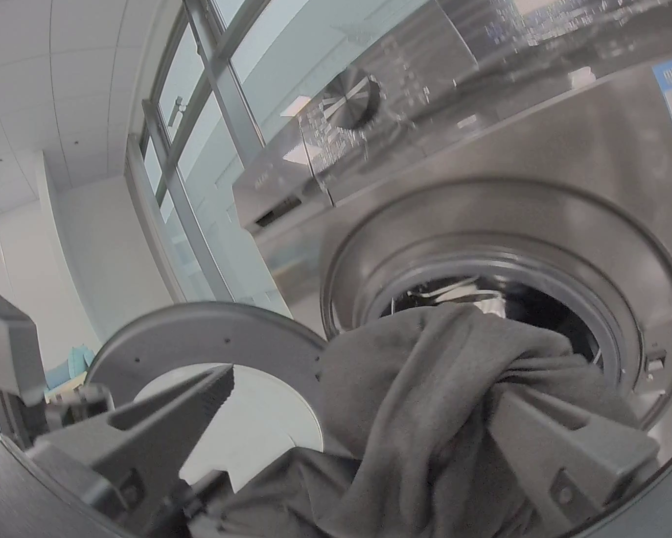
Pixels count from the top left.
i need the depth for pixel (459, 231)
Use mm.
Approx. 215 mm.

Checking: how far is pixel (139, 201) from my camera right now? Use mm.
Approx. 2825 mm.

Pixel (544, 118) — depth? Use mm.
Approx. 123 mm.

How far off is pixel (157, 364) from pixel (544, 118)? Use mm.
Approx. 477 mm.

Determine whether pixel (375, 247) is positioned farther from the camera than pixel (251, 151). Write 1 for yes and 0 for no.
0

